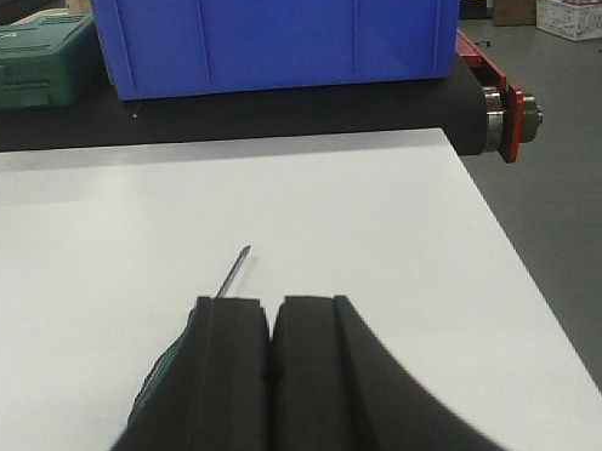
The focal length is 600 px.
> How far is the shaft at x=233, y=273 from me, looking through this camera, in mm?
494 mm
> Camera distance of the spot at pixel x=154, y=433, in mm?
79 mm
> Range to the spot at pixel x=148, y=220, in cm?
58 cm
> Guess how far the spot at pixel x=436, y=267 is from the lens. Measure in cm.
48 cm
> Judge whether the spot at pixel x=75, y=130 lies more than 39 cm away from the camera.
yes
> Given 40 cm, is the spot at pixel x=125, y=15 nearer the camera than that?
no
